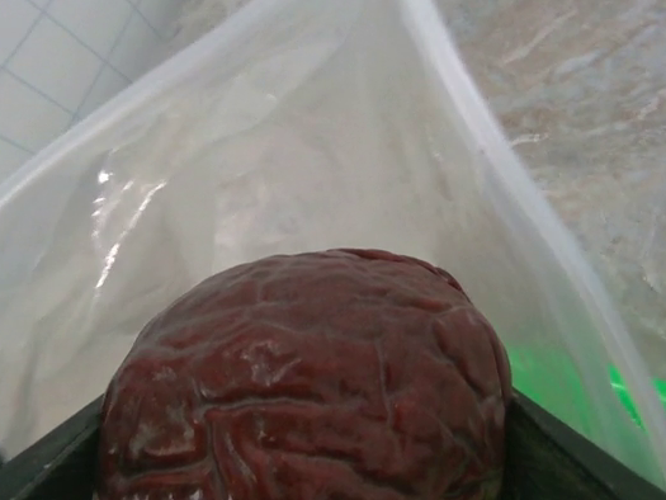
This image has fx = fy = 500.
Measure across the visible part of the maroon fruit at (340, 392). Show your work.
Actual size ≈ 6.8 cm
Opposite edges: (107, 392), (513, 392)
Size in pixels = 513 - 107 = 406 px
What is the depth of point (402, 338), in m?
0.077
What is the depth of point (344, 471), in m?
0.065
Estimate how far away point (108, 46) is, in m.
0.670
